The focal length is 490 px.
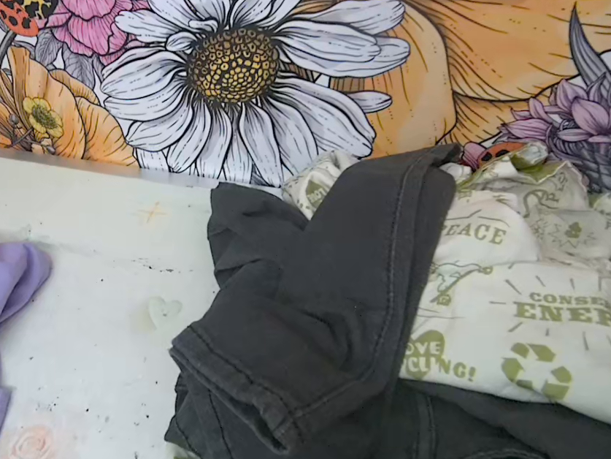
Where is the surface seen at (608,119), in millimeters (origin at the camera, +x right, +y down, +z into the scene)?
(244, -87, 498)

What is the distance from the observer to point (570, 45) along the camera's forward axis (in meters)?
0.463

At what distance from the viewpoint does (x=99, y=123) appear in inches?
23.42

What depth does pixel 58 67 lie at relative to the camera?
1.812ft

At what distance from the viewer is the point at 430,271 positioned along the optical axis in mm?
362

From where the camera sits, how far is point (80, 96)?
57.1 cm

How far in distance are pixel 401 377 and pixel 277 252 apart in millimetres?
129

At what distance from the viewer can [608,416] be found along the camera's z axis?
294mm

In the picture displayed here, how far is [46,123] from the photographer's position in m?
0.611

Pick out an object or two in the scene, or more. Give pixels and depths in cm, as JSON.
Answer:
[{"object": "cream printed cloth", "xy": [558, 315], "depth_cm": 32.3}, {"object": "black garment", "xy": [314, 329], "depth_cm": 31.5}]

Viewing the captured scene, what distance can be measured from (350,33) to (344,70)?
0.034m

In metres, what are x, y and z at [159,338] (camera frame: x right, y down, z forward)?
(-0.134, 0.093, 0.424)

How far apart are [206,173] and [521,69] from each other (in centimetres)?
33.8

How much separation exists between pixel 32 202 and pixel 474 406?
0.502 m

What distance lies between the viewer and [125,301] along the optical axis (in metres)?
0.451

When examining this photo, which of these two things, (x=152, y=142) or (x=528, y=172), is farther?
(x=152, y=142)

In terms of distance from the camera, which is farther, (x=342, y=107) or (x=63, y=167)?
(x=63, y=167)

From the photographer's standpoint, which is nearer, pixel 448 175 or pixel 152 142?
pixel 448 175
